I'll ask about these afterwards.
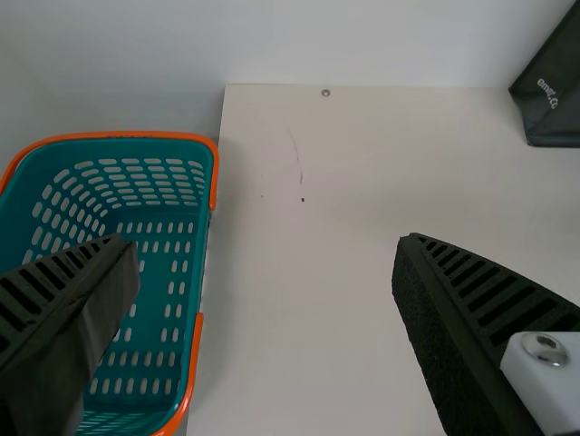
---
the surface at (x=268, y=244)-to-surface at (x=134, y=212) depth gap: 16.7 cm
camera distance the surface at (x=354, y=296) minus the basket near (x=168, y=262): -16.1 cm
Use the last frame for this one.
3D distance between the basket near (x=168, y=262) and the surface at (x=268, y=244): 22.6 cm
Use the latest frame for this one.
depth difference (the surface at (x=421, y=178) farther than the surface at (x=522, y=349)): 45.7 cm
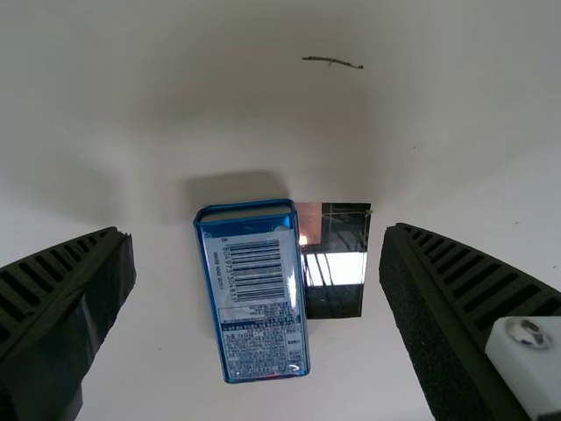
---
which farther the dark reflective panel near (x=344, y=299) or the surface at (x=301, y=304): the dark reflective panel near (x=344, y=299)
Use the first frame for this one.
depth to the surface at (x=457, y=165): 53.1 cm
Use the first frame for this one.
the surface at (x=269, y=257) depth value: 46.3 cm
